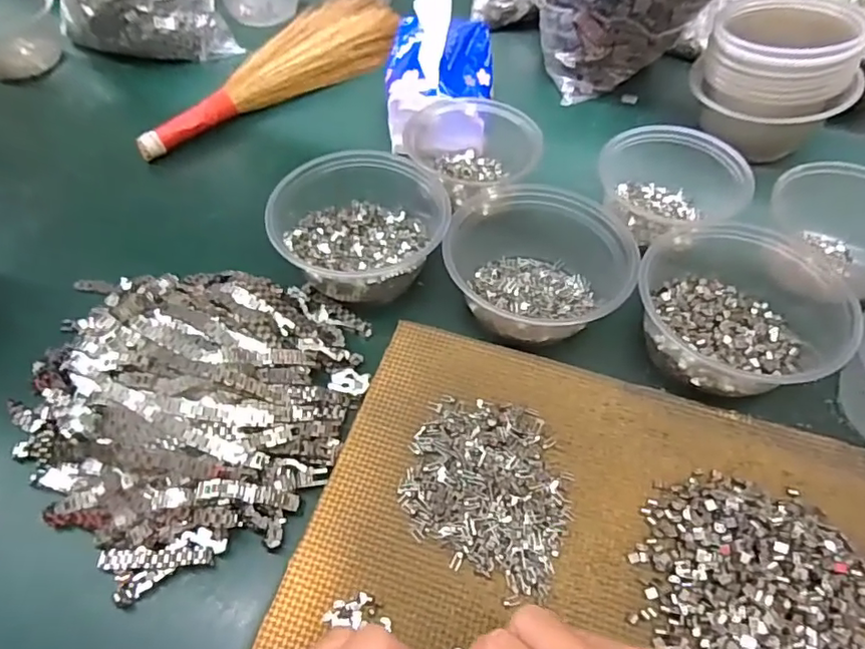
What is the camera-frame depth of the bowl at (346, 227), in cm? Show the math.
Opposite edges: (264, 220), (450, 220)
Real span across the view ≈ 14.7 cm
Span in the image = 450 - 264 = 186 px
Focal length ≈ 570 px
Depth = focal length * real span / span in the image = 570 * 14.7 / 186 = 45.0 cm
